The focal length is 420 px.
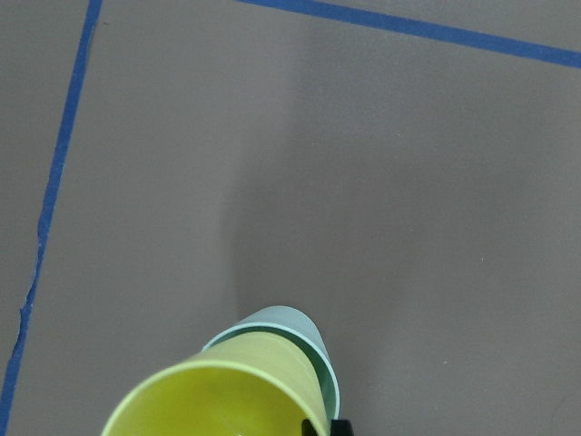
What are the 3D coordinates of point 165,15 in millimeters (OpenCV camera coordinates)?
(-90, -144, 301)

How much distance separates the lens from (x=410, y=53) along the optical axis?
286 millimetres

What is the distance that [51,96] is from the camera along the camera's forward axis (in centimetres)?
31.0

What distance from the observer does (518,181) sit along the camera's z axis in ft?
0.92

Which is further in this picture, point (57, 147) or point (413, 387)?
point (57, 147)

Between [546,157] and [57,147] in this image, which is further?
[57,147]

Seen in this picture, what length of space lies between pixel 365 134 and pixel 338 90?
0.119ft

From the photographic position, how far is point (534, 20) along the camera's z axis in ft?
0.91

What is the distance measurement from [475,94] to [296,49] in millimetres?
126

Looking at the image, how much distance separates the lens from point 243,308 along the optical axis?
299 mm

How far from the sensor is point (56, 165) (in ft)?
1.02

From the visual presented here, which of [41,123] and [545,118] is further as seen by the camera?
[41,123]

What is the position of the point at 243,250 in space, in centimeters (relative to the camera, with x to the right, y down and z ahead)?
(-3.3, 2.4, 29.9)

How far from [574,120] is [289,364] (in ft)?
0.82

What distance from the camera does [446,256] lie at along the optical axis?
0.939 feet

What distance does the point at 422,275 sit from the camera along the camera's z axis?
28.8 centimetres

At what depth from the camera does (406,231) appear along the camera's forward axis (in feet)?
0.95

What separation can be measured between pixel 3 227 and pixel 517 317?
0.38m

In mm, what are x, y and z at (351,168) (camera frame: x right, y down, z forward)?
(43, -33, 291)

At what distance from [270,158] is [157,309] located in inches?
5.39

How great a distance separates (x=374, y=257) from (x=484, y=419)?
0.438 feet
